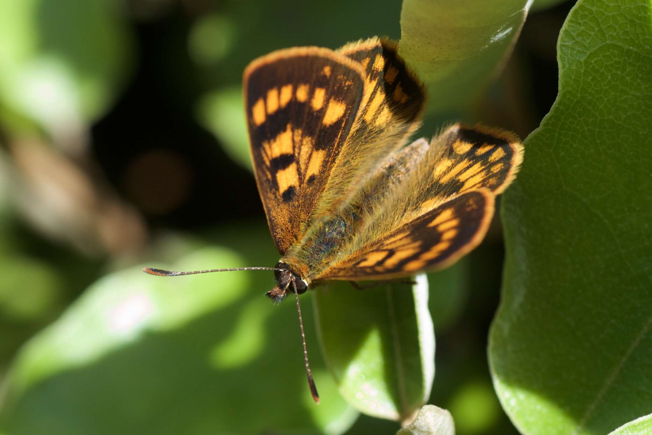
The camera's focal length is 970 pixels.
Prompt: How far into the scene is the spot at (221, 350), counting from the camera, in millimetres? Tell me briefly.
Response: The spot at (221, 350) is at a depth of 77 millimetres.

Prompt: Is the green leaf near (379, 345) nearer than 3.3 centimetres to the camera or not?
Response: No.

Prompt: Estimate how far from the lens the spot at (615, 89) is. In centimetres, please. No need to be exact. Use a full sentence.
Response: Relative to the camera, the spot at (615, 89) sits at a depth of 6 centimetres.

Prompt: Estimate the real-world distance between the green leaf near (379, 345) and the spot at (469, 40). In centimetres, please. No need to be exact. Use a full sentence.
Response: The direct distance between the green leaf near (379, 345) and the spot at (469, 40) works out to 2 centimetres.

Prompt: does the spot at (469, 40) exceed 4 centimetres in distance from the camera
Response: Yes.

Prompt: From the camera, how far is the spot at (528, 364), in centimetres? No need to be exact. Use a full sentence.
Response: The spot at (528, 364) lies at roughly 6 centimetres from the camera.

